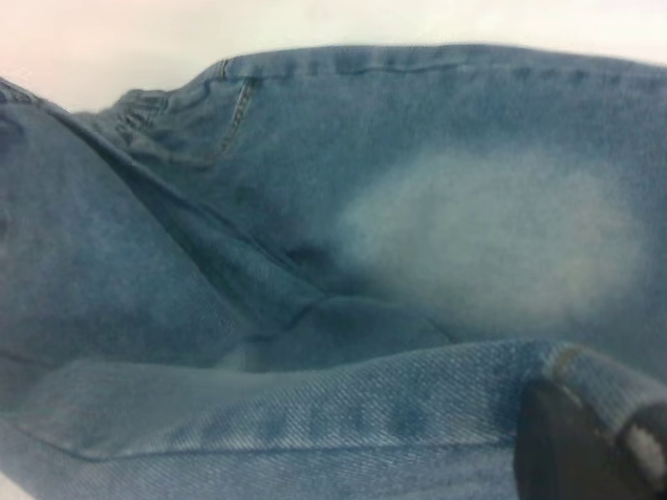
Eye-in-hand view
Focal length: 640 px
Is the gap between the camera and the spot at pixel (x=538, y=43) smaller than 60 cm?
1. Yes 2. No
1.
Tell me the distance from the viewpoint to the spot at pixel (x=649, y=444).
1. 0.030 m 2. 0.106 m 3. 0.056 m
2.
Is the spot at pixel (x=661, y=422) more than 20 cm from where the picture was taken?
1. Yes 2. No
2.
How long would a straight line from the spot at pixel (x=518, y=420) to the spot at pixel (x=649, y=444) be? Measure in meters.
0.024 m
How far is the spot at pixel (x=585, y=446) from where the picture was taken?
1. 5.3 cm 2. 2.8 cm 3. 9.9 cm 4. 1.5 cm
3.
